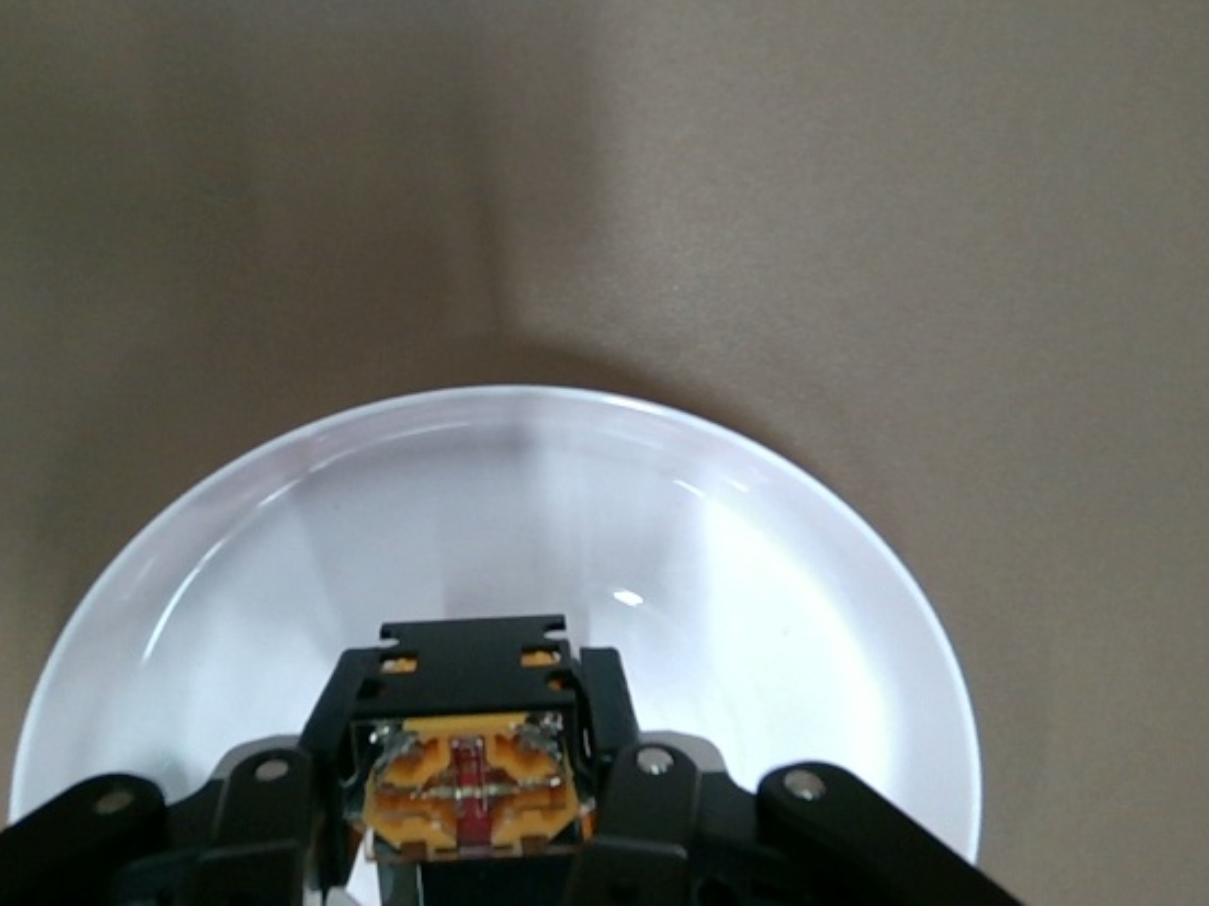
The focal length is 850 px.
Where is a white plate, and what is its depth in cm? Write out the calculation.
Location: (777, 637)
Edge pixels: (91, 594), (941, 631)
Size in pixels = √((941 − 91)² + (631 − 594)²) = 851 px
Physical size ≈ 15.8 cm
Distance = focal length × physical size / size in pixels = 850 × 15.8 / 851 = 15.8 cm
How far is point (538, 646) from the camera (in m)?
0.142
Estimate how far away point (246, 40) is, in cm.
14.9
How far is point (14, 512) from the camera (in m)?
0.163
